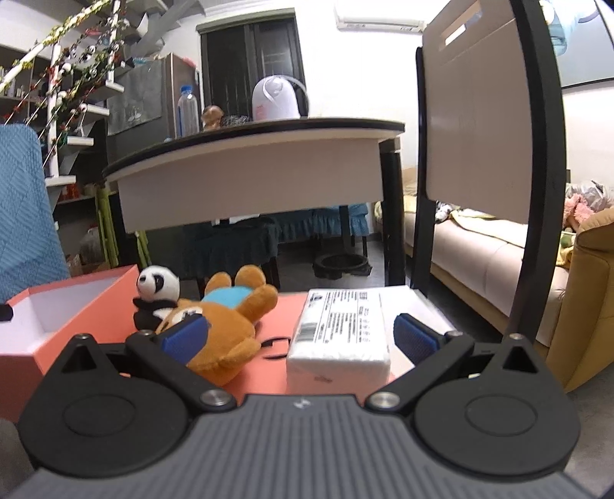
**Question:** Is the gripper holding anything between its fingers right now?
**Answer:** No, it's not gripping anything.

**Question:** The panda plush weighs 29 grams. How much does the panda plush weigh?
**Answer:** The panda plush weighs 29 grams.

**Question:** For this image, is the brown bear at column 222, row 337 less than 19 cm away from the camera?
**Answer:** nope

**Question:** Which is the more faraway one, the point at column 67, row 249 or the white wrapped packet at column 342, row 330?
**Answer:** the point at column 67, row 249

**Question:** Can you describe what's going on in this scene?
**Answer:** A black two-fingered gripper with blue tips points at a white wrapped packet and a couple of plush toys, with an open box at the left. Behind them are a raised round-edged table, shelves with a festive garland, and a couch along the right side. An air conditioner hangs high on the white wall.

**Question:** Range to the small panda at column 158, row 295?
**Answer:** 31.8 cm

**Question:** how far is it the white wrapped packet at column 342, row 330 to the small panda at column 158, row 295
**Answer:** 22.4 cm

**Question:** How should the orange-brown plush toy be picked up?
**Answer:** Squeeze its soft body gently and lift it without tugging on its limbs.

